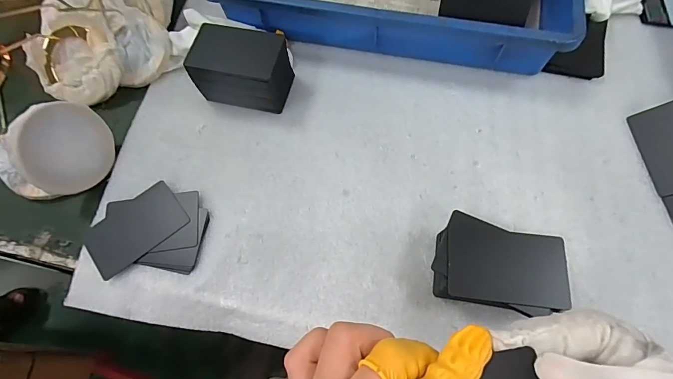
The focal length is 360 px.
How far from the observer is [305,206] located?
1.101ft

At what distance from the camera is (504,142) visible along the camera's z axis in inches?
13.81

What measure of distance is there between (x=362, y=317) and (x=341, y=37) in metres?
0.279

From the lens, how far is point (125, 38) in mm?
388

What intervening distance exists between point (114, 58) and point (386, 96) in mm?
278

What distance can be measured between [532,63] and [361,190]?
212 millimetres

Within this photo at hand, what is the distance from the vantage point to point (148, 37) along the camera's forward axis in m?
0.379

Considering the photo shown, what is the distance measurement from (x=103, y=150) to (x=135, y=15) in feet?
0.500

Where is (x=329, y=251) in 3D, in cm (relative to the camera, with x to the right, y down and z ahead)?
(-0.6, 5.4, 31.6)

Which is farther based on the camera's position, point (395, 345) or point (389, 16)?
point (389, 16)

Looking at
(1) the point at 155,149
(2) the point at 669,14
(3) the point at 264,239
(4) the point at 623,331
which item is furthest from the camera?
(2) the point at 669,14

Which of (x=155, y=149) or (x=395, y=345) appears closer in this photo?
(x=395, y=345)

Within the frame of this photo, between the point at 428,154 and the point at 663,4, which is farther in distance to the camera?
the point at 663,4

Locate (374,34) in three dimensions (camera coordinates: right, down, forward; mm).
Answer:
(38, -155, 363)

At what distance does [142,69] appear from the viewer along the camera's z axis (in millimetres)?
381

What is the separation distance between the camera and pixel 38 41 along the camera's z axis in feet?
1.226

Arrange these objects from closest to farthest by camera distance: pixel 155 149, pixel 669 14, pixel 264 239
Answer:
pixel 264 239
pixel 155 149
pixel 669 14

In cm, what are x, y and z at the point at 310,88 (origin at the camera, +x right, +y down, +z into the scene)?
(-2.8, -10.7, 38.4)

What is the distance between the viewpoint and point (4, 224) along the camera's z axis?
33.2cm

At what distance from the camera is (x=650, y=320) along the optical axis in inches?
11.20

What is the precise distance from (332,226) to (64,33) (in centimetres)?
34.8

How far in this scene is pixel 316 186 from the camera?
34.2cm

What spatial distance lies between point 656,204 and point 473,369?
29.0cm
